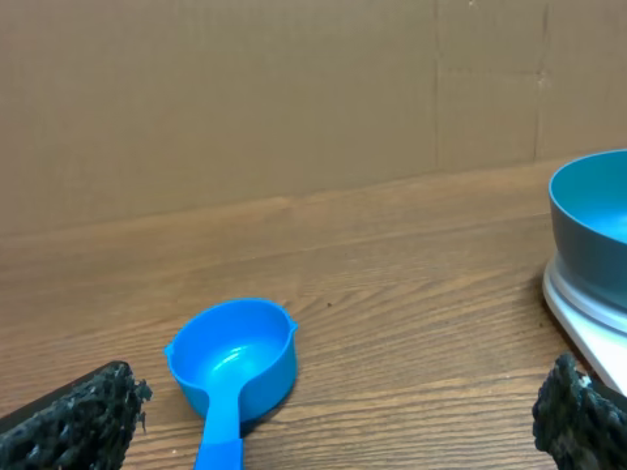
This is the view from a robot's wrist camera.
the surface at (x=392, y=21) range from camera = 20.3 inches
farther of the surface at (x=149, y=135) and the surface at (x=499, y=280) = the surface at (x=149, y=135)
range the surface at (x=274, y=41) to the surface at (x=58, y=422) = 20.7 inches
the surface at (x=274, y=41) distance to camera = 20.7 inches
the surface at (x=280, y=90) camera depth = 21.8 inches
farther item, the surface at (x=98, y=62) vs the surface at (x=58, y=422) = the surface at (x=98, y=62)
